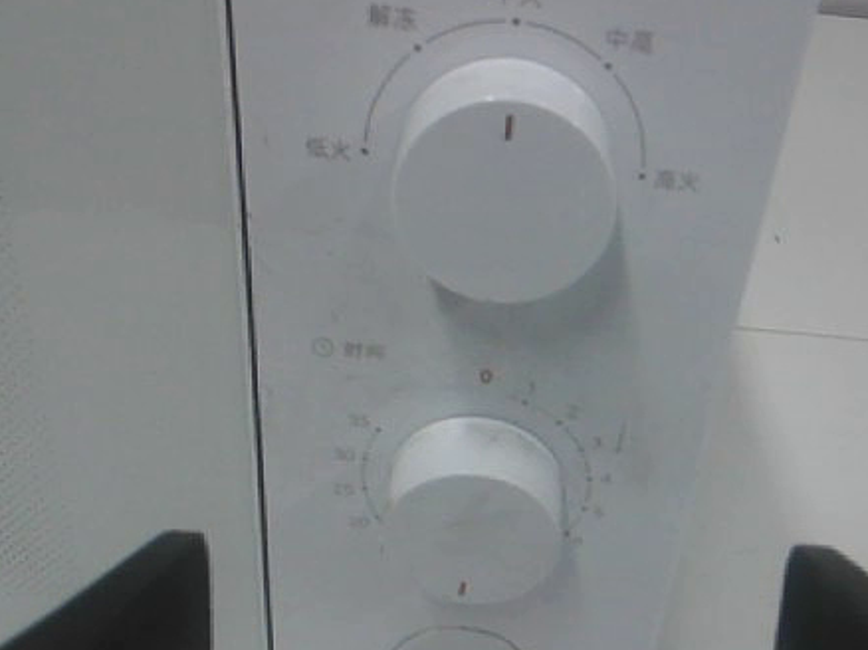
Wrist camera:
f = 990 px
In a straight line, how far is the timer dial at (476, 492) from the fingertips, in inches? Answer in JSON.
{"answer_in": 2.8}
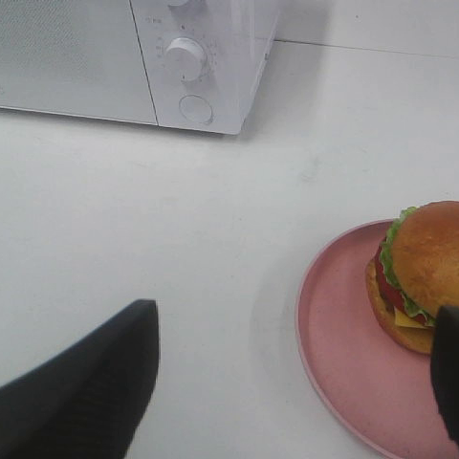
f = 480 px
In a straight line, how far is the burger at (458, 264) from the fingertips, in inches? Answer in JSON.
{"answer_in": 8.6}
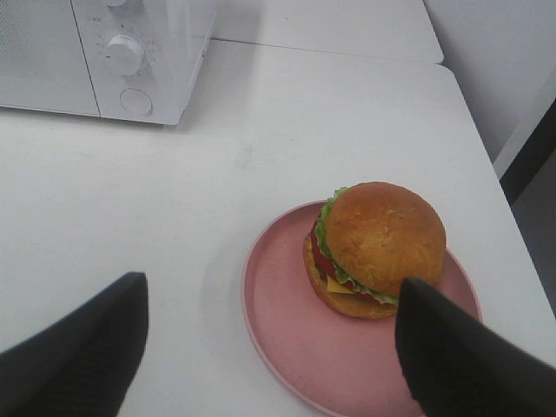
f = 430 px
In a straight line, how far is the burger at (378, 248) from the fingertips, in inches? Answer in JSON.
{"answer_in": 8.6}
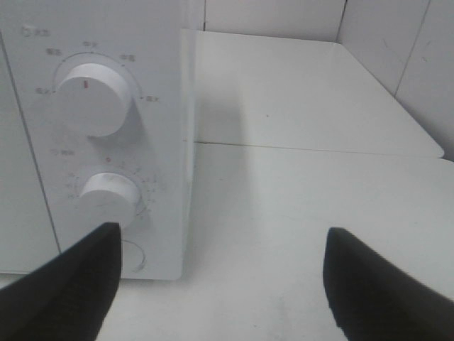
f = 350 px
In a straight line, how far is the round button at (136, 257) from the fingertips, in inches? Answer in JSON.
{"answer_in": 6.9}
